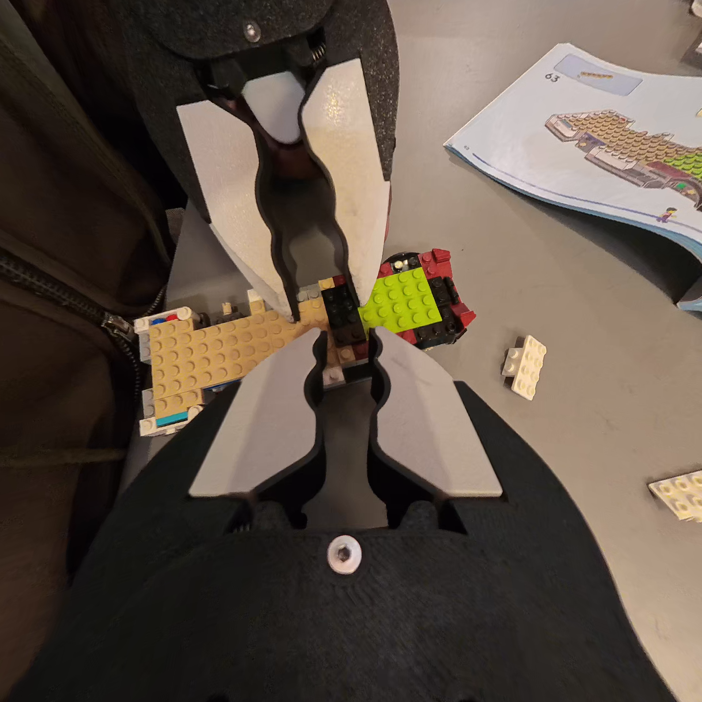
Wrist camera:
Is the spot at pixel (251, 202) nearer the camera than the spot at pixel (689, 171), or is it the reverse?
the spot at pixel (251, 202)
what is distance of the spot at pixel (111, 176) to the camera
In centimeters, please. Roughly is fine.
15 centimeters
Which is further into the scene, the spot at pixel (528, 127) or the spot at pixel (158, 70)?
the spot at pixel (528, 127)
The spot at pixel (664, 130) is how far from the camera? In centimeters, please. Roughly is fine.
17 centimeters
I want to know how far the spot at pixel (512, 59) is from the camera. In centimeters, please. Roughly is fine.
22 centimeters
